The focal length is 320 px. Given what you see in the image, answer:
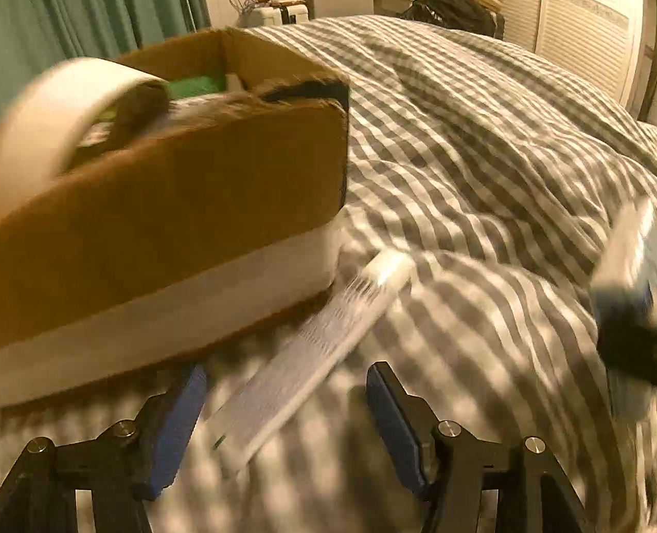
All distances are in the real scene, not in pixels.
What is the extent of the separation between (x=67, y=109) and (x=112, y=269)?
0.161 ft

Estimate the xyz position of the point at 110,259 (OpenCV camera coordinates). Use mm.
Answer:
(-58, -3, 70)

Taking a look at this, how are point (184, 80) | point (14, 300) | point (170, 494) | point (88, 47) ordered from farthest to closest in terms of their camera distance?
point (88, 47), point (184, 80), point (170, 494), point (14, 300)

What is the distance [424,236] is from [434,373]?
8.9 centimetres

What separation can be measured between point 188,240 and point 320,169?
0.043m

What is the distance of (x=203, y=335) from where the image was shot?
0.115m

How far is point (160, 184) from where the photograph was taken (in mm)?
66

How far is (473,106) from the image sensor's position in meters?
0.258

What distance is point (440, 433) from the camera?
0.075 m

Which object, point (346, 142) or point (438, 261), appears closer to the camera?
point (346, 142)

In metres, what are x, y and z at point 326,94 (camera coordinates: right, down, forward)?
(0.001, -0.045, 0.075)

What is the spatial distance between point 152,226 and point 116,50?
7.389ft

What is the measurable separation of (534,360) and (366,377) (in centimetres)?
8.4

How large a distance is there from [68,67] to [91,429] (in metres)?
0.152

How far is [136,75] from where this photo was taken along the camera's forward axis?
0.243 ft

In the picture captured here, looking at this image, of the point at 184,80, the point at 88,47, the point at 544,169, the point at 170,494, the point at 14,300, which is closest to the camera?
the point at 14,300

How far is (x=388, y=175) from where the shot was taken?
0.706 ft

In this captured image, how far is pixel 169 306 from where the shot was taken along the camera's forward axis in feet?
0.309

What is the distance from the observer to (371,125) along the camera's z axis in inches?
10.01

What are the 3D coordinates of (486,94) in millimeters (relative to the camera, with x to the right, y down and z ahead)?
(177, -185, 275)

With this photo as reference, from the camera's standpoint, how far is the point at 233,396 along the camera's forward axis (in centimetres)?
11.8

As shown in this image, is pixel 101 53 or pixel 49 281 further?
pixel 101 53
